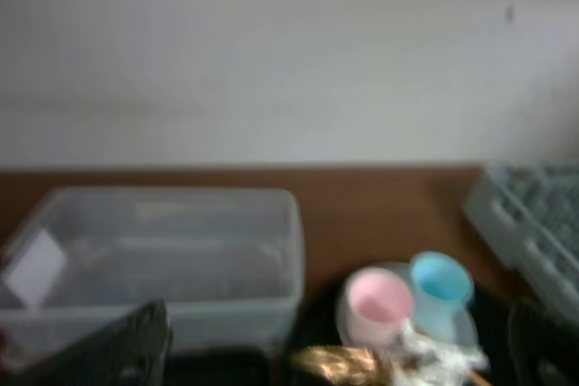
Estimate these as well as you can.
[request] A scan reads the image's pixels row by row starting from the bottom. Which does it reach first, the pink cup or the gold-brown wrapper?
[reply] the gold-brown wrapper
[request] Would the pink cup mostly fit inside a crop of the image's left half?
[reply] no
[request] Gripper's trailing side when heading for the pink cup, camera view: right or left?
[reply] left
